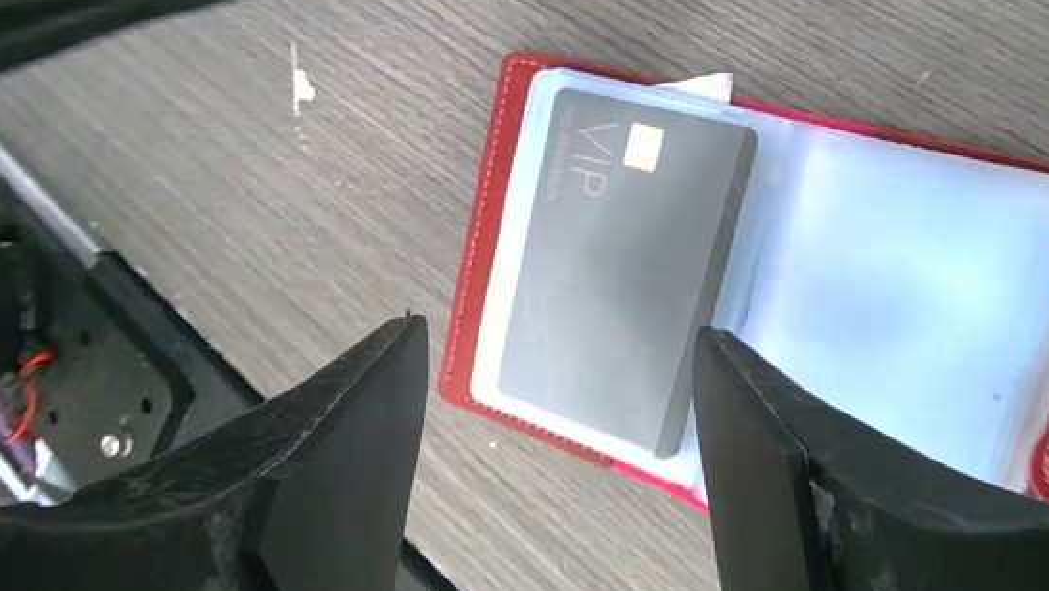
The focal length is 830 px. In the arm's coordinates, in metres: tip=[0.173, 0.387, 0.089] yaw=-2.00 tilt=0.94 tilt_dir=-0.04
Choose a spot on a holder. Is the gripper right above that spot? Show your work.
Holder: pixel (979, 269)
Going straight down, the gripper lands at: (675, 313)
Gap right in the image ≈ 0.068 m
Gap up in the image ≈ 0.013 m
Image right, in the arm's axes = (cos(yaw), sin(yaw)) = (cos(-2.00), sin(-2.00)) = (-0.416, -0.909)
Image up, in the arm's axes = (-sin(yaw), cos(yaw)) = (0.909, -0.416)
Move = gap right * image right + gap up * image up = 0.068 * (-0.416, -0.909) + 0.013 * (0.909, -0.416) = (-0.016, -0.067) m
Target = tip + move = (0.173, 0.387) + (-0.016, -0.067) = (0.157, 0.320) m
Length of the move = sqrt((-0.016)^2 + (-0.067)^2) = 0.069 m
Lined up (within 0.02 m)? 0.069 >= 0.02, so no
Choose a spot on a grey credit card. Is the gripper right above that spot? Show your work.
Grey credit card: pixel (624, 260)
Going straight down, the gripper lands at: (675, 313)
Gap right in the image ≈ -0.014 m
Gap up in the image ≈ 0.013 m
Image right, in the arm's axes = (cos(yaw), sin(yaw)) = (cos(-2.00), sin(-2.00)) = (-0.416, -0.909)
Image up, in the arm's axes = (-sin(yaw), cos(yaw)) = (0.909, -0.416)
Move = gap right * image right + gap up * image up = -0.014 * (-0.416, -0.909) + 0.013 * (0.909, -0.416) = (0.018, 0.007) m
Target = tip + move = (0.173, 0.387) + (0.018, 0.007) = (0.191, 0.394) m
Length of the move = sqrt(0.018^2 + 0.007^2) = 0.019 m
Lined up (within 0.02 m)? 0.019 < 0.02, so yes
